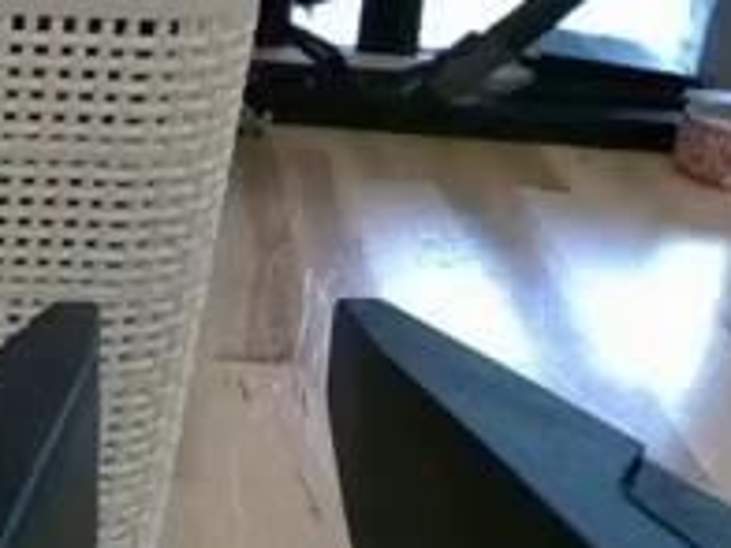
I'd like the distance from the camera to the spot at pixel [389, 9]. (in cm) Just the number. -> 118.0
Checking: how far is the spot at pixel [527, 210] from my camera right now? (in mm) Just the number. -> 806
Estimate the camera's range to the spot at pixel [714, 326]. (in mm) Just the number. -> 672
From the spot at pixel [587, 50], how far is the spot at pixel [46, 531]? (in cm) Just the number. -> 99.5
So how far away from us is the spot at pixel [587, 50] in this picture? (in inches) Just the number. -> 40.5
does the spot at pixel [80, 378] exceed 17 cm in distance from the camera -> No.
